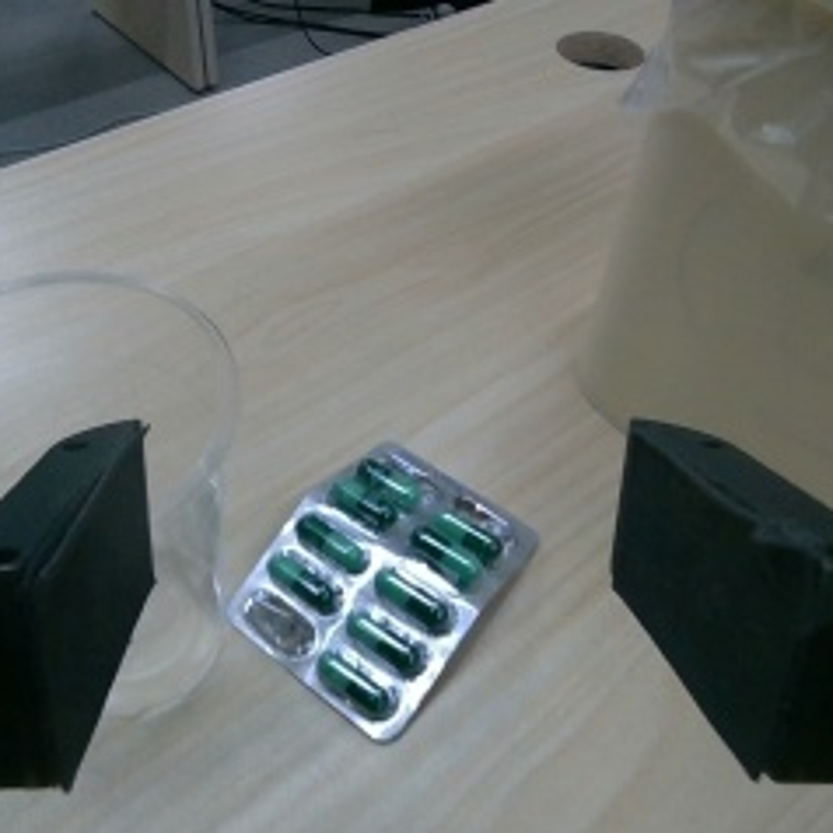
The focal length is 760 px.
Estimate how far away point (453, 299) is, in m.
0.291
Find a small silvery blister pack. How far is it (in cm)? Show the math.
Pixel: (397, 551)
Edge pixels: (290, 515), (460, 640)
Size in pixels = √((460 - 290)² + (640 - 515)²) = 211 px
Actual size ≈ 5.9 cm
Distance = focal length · actual size / size in pixels = 760 · 5.9 / 211 = 21.3 cm
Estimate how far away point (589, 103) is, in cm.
38.7
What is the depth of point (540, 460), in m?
0.244
